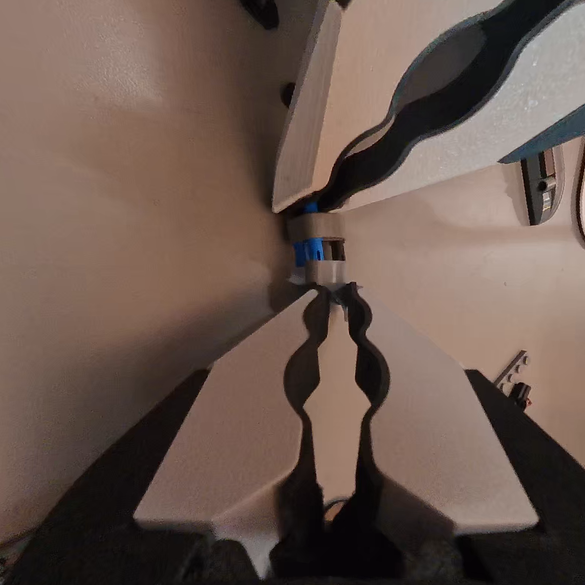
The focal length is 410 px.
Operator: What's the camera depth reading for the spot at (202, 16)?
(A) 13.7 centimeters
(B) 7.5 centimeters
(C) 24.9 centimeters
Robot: A
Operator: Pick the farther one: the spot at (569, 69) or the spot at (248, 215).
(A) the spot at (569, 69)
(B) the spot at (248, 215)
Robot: B
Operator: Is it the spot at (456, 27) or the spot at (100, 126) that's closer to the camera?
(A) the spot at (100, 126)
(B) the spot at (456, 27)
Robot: B
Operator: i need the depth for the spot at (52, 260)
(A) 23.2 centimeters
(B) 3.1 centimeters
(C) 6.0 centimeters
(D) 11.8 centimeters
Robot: D
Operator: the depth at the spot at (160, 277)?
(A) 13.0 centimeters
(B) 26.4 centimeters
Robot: A
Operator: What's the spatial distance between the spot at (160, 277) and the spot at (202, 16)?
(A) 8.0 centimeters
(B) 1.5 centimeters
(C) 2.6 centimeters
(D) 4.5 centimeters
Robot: A
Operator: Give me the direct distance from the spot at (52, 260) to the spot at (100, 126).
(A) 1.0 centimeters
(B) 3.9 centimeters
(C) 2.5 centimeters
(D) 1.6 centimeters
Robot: B
